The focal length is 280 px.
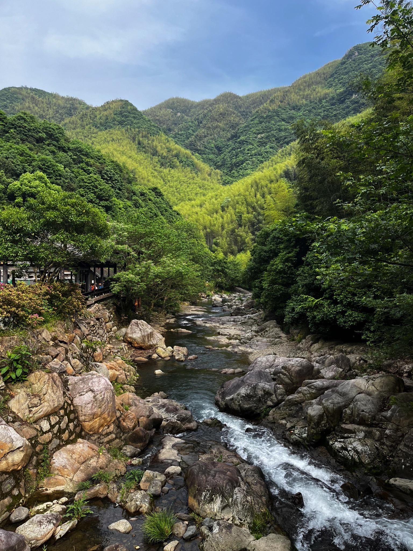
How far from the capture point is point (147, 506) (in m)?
7.19

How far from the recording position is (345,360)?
14.0m

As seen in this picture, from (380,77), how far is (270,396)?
2241 centimetres

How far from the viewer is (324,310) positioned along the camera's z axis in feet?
54.6

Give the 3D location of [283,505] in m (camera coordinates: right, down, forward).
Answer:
(2.06, 6.15, 7.59)

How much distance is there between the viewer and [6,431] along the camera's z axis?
7.04m

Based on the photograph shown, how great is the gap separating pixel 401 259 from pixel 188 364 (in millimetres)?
14309

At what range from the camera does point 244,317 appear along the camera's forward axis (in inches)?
1309

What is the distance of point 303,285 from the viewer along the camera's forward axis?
2023 cm

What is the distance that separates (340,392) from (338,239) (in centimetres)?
705

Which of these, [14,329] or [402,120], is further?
[402,120]

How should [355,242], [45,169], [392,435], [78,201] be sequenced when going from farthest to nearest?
[45,169], [78,201], [392,435], [355,242]

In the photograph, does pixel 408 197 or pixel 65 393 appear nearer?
pixel 408 197

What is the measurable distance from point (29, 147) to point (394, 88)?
59213mm

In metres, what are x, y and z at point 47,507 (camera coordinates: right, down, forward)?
(-3.83, 5.58, 6.83)

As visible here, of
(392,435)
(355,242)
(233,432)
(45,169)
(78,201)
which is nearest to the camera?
(355,242)

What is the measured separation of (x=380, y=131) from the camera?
5.88m

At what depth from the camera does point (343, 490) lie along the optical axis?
7.98 meters

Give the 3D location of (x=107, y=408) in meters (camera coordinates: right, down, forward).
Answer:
(-3.36, 4.54, 9.66)

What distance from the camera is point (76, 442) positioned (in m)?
8.65

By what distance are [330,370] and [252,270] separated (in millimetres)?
20683

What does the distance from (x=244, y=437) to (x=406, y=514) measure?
17.0ft

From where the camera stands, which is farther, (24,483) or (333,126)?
(333,126)
